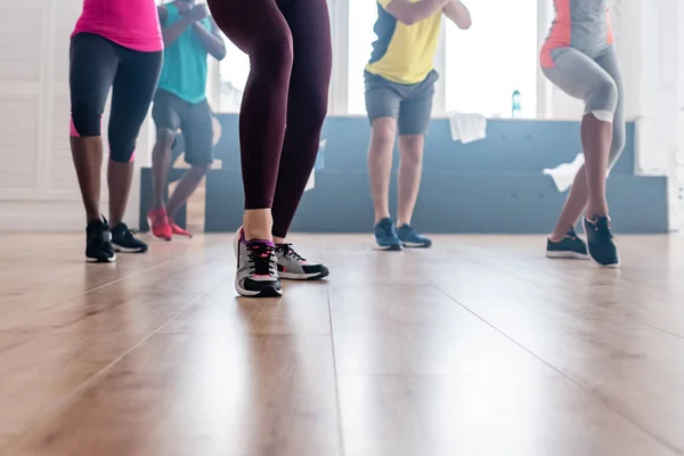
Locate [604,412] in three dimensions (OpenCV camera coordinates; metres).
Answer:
(0.19, 0.13, 0.44)

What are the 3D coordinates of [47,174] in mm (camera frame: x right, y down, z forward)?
(-1968, -354, 4090)

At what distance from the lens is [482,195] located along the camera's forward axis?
169 inches

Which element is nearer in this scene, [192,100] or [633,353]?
[633,353]

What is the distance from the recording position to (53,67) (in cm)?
411

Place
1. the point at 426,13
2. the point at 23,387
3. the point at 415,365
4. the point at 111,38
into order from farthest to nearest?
the point at 426,13
the point at 111,38
the point at 415,365
the point at 23,387

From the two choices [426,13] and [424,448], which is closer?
[424,448]

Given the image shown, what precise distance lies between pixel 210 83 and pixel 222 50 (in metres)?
2.14

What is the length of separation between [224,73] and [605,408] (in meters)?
5.30

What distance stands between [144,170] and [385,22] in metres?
2.33

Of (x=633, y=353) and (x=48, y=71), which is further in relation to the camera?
(x=48, y=71)

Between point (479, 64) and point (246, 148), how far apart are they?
490 centimetres

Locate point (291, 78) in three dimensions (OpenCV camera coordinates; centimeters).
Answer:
(-10, -31, 125)

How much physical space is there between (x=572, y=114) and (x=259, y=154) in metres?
4.75

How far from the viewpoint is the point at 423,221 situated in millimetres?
4258

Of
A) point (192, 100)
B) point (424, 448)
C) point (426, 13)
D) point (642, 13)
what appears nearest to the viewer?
point (424, 448)

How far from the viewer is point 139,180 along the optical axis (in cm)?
423

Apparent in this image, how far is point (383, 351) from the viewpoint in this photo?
64 centimetres

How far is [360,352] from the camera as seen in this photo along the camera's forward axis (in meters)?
0.63

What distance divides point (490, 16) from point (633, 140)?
1.74 metres

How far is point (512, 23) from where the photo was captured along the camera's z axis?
18.6ft

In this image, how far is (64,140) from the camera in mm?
4117

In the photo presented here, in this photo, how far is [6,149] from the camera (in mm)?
4062
